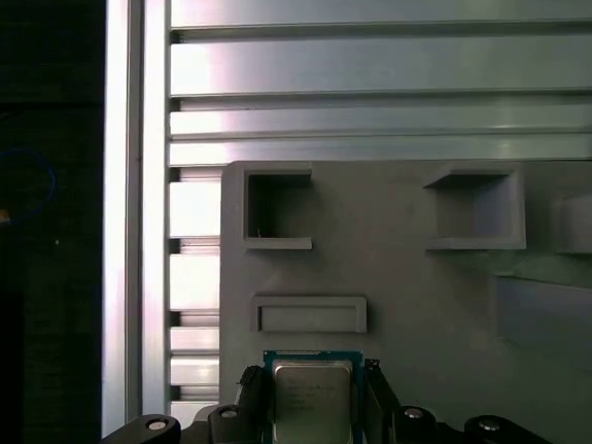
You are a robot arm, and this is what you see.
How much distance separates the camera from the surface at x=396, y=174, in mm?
219 mm
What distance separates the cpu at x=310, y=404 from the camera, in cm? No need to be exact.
15 cm
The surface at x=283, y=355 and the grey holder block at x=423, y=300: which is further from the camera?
The grey holder block at x=423, y=300
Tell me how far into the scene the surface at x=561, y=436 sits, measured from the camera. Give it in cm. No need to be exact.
21 cm
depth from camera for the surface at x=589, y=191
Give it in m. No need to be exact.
0.22 m
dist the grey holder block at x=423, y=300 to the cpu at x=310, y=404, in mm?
94 mm
